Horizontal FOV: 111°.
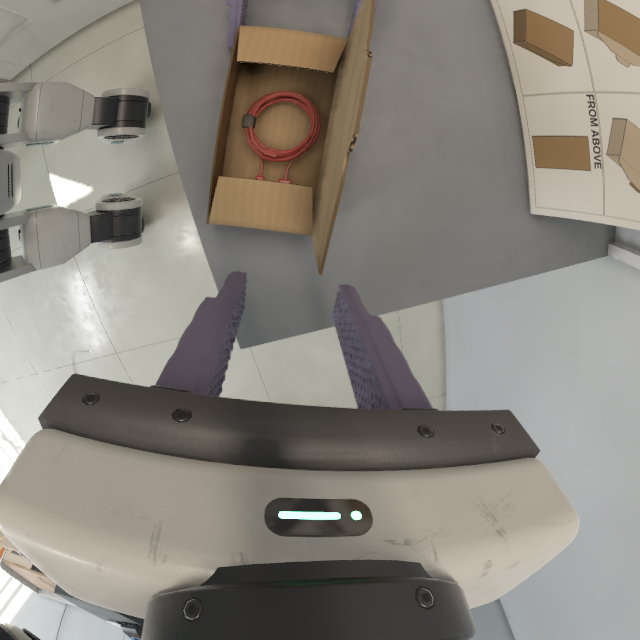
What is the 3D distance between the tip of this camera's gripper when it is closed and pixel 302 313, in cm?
16.0

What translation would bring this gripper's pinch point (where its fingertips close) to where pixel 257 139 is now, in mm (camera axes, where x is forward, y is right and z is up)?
(68, -40, 154)

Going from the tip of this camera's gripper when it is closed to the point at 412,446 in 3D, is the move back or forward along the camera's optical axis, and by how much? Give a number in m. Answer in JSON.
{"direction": "back", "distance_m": 0.136}

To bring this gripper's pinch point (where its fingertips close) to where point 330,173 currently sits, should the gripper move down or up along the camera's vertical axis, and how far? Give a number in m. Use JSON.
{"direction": "up", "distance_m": 0.076}

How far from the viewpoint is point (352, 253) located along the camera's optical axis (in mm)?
342

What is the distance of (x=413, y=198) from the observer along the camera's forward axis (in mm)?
320

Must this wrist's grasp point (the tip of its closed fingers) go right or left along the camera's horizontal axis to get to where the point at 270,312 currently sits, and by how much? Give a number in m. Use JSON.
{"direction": "left", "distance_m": 0.036}

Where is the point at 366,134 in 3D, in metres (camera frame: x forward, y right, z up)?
(0.289, 0.046, 0.183)

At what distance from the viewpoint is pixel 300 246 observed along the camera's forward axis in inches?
13.15

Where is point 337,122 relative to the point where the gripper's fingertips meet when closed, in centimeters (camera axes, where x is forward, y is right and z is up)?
(-1.3, 3.0, 11.7)

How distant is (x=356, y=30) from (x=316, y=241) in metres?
0.15

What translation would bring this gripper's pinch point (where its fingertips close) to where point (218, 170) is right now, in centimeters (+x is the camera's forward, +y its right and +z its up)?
(6.2, -7.4, 12.0)

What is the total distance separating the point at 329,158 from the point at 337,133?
32 mm

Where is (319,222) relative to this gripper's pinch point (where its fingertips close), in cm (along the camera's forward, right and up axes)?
(1.7, 1.8, 5.3)

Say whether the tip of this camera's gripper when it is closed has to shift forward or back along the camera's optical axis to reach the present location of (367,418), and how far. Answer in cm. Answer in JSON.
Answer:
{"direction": "back", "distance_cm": 12.8}

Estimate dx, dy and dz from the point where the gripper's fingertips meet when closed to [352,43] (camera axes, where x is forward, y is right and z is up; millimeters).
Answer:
(-39, 40, 172)

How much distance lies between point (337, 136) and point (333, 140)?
0.083ft

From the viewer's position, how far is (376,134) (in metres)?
0.29

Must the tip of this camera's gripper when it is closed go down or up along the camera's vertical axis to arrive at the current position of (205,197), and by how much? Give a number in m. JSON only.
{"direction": "up", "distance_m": 0.108}

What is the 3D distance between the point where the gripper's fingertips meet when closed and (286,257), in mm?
141
